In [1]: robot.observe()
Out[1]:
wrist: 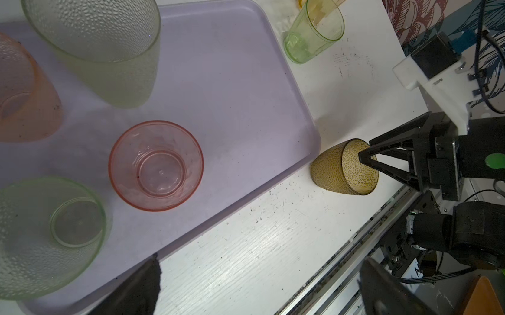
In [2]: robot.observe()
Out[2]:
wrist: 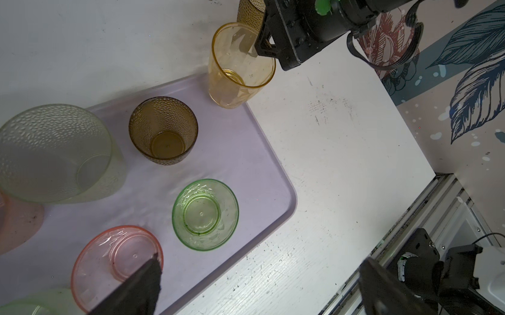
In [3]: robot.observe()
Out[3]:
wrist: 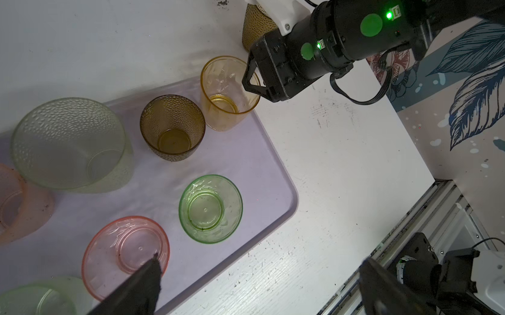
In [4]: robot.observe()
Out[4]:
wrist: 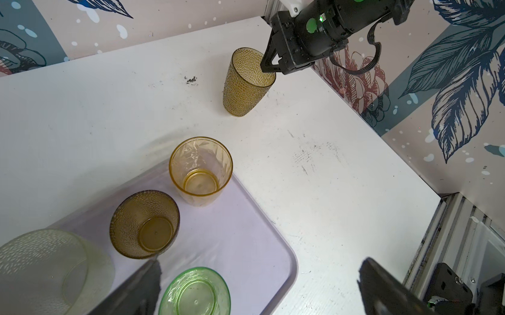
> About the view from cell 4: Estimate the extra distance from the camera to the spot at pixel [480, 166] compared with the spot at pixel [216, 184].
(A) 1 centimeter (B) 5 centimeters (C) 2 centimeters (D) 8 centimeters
(D) 8 centimeters
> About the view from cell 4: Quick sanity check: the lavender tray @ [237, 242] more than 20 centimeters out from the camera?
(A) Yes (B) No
(A) Yes
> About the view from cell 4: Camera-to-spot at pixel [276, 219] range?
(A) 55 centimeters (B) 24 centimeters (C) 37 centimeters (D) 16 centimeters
(C) 37 centimeters
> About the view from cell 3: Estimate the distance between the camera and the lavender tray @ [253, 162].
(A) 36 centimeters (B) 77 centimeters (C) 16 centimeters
(A) 36 centimeters
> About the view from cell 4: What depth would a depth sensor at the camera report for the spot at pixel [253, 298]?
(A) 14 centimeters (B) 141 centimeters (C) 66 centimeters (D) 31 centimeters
(D) 31 centimeters
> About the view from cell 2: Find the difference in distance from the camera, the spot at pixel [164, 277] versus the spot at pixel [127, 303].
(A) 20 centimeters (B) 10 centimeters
(A) 20 centimeters
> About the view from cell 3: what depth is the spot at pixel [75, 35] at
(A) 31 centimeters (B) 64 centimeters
(A) 31 centimeters
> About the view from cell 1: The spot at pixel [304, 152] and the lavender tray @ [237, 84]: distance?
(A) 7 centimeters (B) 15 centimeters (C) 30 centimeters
(B) 15 centimeters
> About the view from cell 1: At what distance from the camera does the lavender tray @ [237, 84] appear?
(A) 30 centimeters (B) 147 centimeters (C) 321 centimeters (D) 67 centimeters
(A) 30 centimeters
